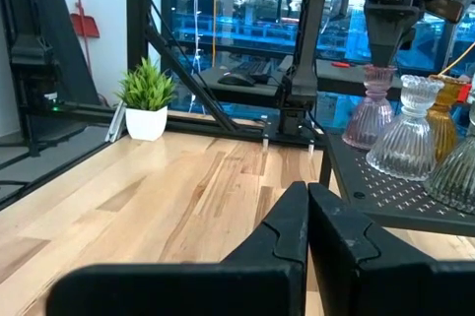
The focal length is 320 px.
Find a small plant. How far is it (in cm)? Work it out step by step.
Location: (147, 94)
Edge pixels: (130, 108), (161, 72)
Size in the image = √((161 - 130)² + (108 - 72)²) = 48 px
Real size ≈ 9.9 cm
Depth = focal length × real size / size in the image = 320 × 9.9 / 48 = 66.0 cm
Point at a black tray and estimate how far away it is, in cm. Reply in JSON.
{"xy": [391, 198], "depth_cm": 25.8}
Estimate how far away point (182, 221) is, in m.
0.424
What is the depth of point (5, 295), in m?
0.284
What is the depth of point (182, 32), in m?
3.058
